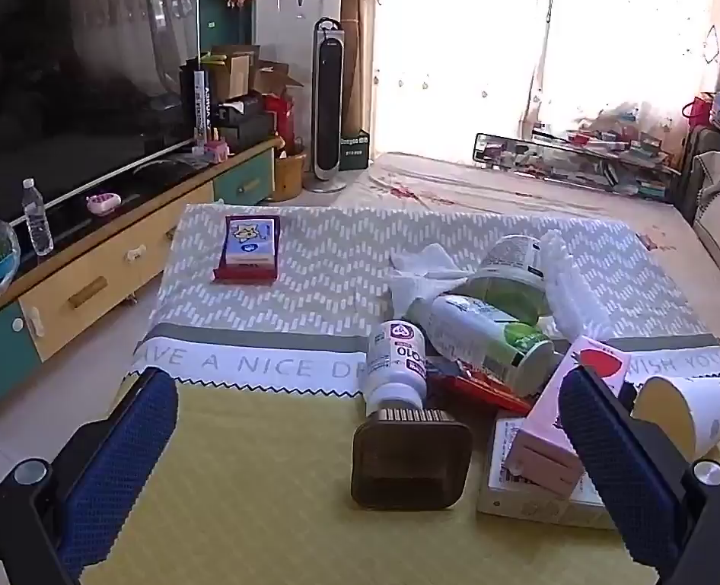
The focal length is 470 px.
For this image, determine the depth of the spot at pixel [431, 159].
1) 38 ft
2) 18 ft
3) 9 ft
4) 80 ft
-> 3) 9 ft
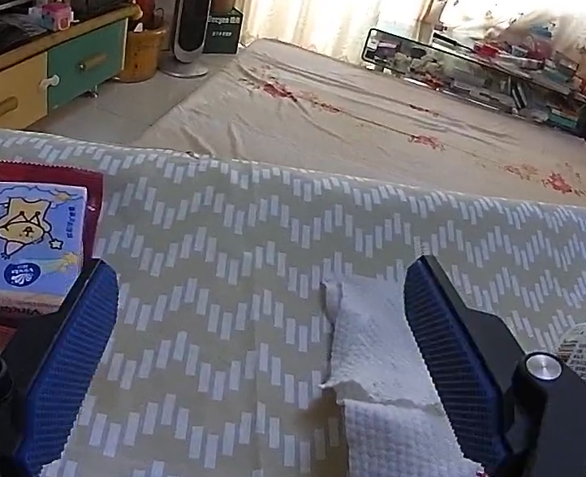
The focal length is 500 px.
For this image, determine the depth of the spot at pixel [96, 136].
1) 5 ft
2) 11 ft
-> 1) 5 ft
